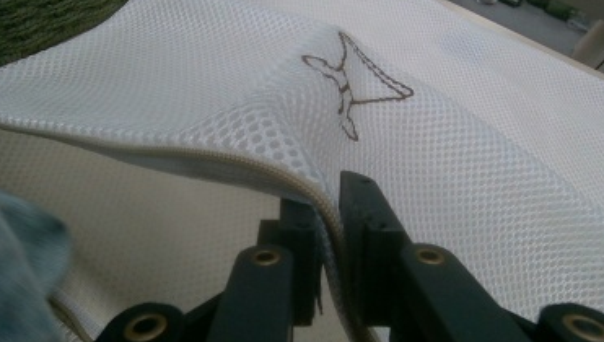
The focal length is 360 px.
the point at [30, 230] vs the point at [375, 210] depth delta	83 mm
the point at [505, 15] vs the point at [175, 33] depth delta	1665 mm
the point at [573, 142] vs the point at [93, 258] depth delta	119 mm
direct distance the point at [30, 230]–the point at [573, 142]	367 mm
